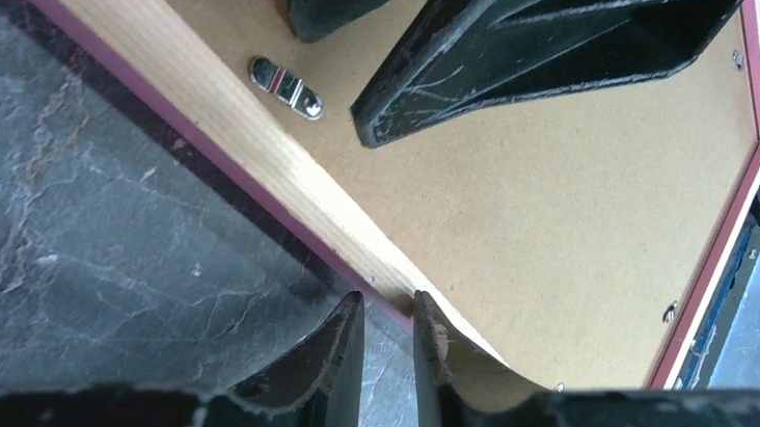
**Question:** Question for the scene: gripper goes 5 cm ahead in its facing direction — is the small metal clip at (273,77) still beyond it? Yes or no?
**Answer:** no

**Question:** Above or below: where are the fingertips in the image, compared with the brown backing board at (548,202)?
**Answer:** In the image, the fingertips are below the brown backing board at (548,202).

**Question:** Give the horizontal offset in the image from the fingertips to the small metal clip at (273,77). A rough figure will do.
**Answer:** 3 cm to the left, approximately.

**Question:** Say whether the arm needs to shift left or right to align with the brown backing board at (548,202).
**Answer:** From what I can see, right.

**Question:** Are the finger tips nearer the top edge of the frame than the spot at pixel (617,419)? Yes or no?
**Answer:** Yes.

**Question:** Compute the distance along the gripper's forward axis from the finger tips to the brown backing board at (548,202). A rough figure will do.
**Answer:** The brown backing board at (548,202) is 7 cm ahead.

